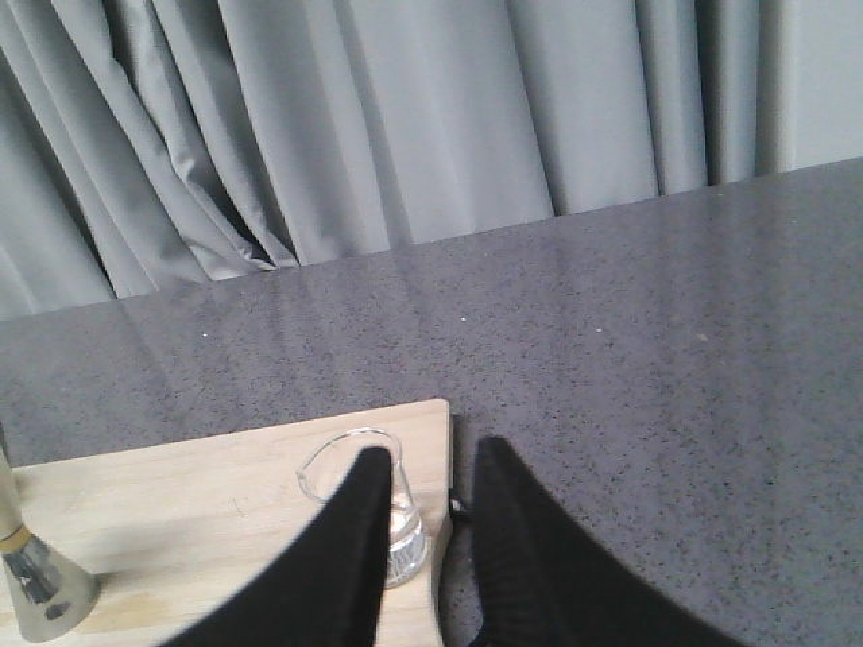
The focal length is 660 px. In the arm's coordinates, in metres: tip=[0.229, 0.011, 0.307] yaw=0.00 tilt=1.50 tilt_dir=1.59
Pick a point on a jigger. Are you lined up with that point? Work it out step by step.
Jigger: at (55, 593)
Where the gripper would land if lowered vertically: below the image
Offset right in the image ≈ -0.233 m
Offset up in the image ≈ 0.152 m
Image right, in the arm's axes = (cos(yaw), sin(yaw)) = (cos(0.00), sin(0.00)) = (1.000, 0.000)
Image up, in the arm's axes = (-sin(yaw), cos(yaw)) = (0.000, 1.000)
Move = offset right × image right + offset up × image up = -0.233 × (1.000, 0.000) + 0.152 × (0.000, 1.000) = (-0.233, 0.152) m
New position = tip + move = (0.229, 0.011) + (-0.233, 0.152) = (-0.004, 0.163) m
Length of the move = √((-0.233)² + 0.152²) = 0.278 m
Lined up (within 0.02 m)? 0.278 ≥ 0.02, so no
